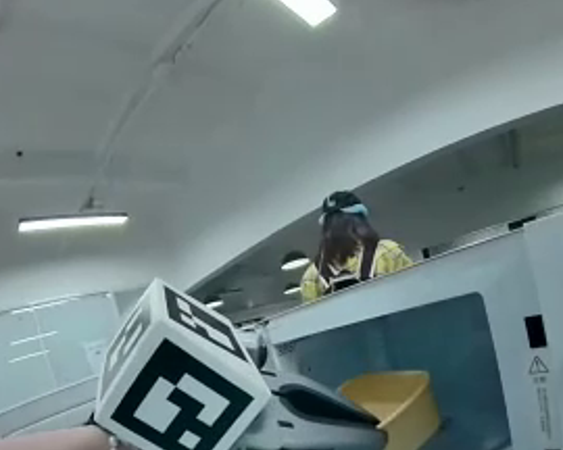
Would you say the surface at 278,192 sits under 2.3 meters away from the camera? No.
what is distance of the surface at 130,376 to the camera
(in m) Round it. 0.13 meters.
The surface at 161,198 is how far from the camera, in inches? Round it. 199 inches.
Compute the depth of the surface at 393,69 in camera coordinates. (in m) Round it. 3.01 meters.
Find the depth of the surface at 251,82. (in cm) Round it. 368 centimeters.
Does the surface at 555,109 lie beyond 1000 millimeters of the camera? Yes.
